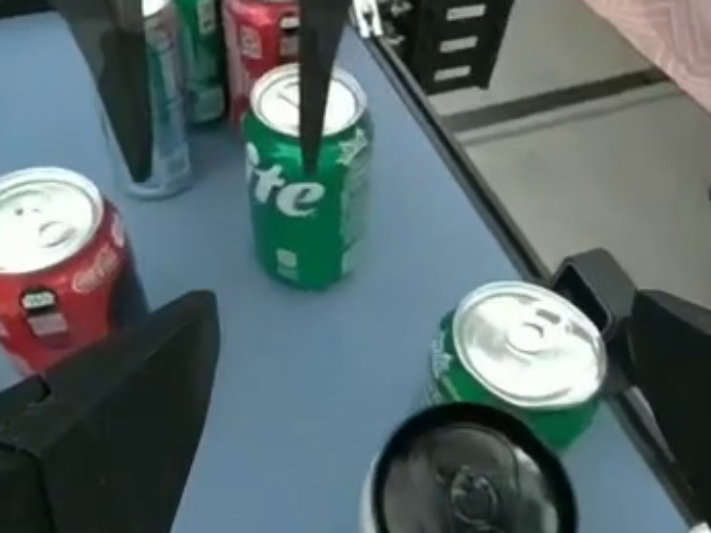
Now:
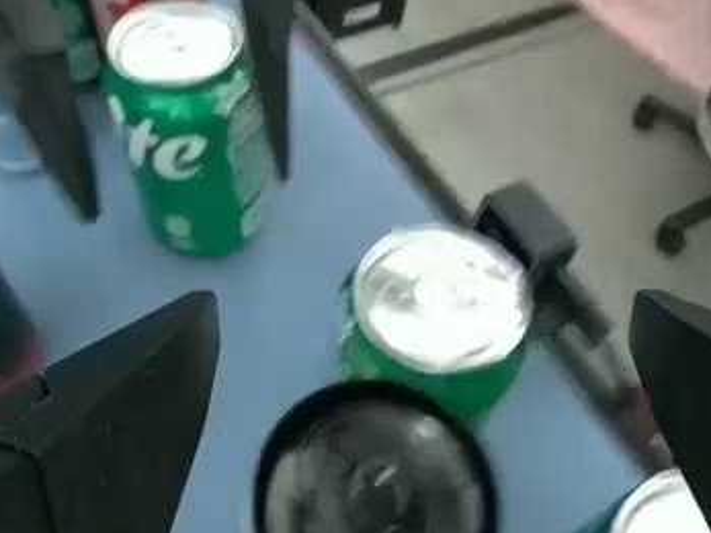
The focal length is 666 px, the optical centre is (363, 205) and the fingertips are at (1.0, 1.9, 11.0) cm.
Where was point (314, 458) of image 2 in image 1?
[420, 467]
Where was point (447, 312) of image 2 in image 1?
[534, 358]
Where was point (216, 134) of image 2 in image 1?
[334, 181]
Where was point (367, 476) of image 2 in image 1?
[463, 484]
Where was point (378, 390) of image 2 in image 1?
[475, 413]
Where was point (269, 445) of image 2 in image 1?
[386, 453]
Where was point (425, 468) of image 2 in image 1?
[512, 482]
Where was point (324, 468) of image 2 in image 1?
[427, 477]
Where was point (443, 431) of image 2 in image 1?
[528, 453]
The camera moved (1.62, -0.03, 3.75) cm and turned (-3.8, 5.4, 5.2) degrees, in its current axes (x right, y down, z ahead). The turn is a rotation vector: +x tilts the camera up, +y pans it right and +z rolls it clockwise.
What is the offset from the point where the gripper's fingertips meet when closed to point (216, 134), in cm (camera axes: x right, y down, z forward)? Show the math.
Same point in image 1: (334, 181)
Lens distortion: small
With the camera's turn undone = (334, 181) rotated by (3.8, -5.4, -5.2) degrees = (266, 142)
Parallax in x = 266 - 216 = 50 px
Pixels from centre = 266 - 363 = -97 px
Depth = (focal length × move right - pixels from centre × move ahead) / parallax = (666 × 1.62 - (-97) × 3.75) / 50 = (1078.92 - (-363.75)) / 50 = 1442.67 / 50 = 28.9 cm
Right of the camera = (x - centre x) × depth / focal length = (216 - 363) × 28.9 / 666 = -6.4 cm
Down from the camera = (y - centre y) × depth / focal length = (134 - 205) × 28.9 / 666 = -3.1 cm
From the fingertips = (right, down, depth) - fingertips = (-6.4, -3.1, 28.9) - (1.0, 1.9, 11.0) = (-7.4, -5.0, 17.9) cm
Between the fingers? no
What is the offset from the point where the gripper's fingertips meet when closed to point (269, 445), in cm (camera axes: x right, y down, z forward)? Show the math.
Same point in image 1: (386, 453)
Lens distortion: small
With the camera's turn undone = (386, 453) rotated by (3.8, -5.4, -5.2) degrees = (343, 404)
Parallax in x = 343 - 269 = 74 px
Pixels from centre = 343 - 363 = -20 px
Depth = (focal length × move right - pixels from centre × move ahead) / parallax = (666 × 1.62 - (-20) × 3.75) / 74 = (1078.92 - (-75)) / 74 = 1153.92 / 74 = 15.6 cm
Right of the camera = (x - centre x) × depth / focal length = (269 - 363) × 15.6 / 666 = -2.2 cm
Down from the camera = (y - centre y) × depth / focal length = (445 - 205) × 15.6 / 666 = 5.6 cm
From the fingertips = (right, down, depth) - fingertips = (-2.2, 5.6, 15.6) - (1.0, 1.9, 11.0) = (-3.2, 3.7, 4.6) cm
Between the fingers? no
